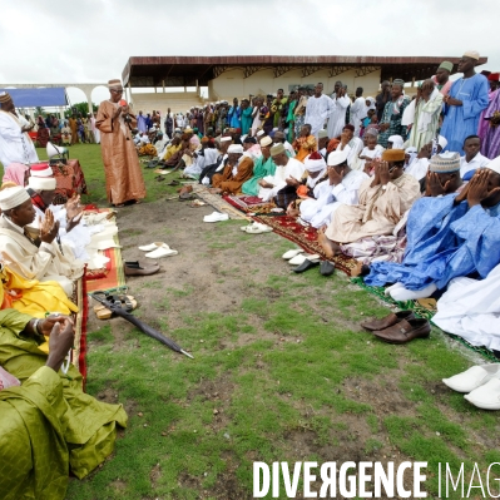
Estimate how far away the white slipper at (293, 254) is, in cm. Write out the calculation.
Edge pixels: (282, 259), (301, 248)
Physical size across the line of sight ≈ 28.7 cm
Size in the image = √((301 - 282)² + (259 - 248)²) = 22 px
Focal length ≈ 370 px
Depth = focal length × physical size / size in the image = 370 × 28.7 / 22 = 482.7 cm
